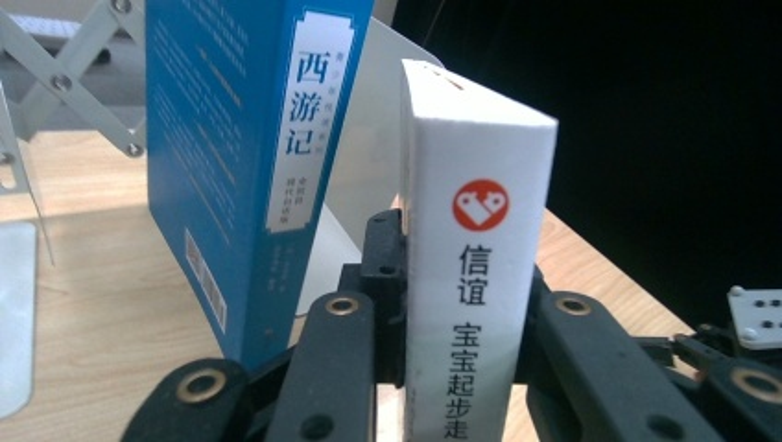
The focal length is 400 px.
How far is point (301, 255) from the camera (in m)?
0.180
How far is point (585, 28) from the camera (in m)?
1.053
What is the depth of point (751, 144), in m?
0.690
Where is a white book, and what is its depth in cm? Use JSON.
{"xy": [478, 139], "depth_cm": 5.8}
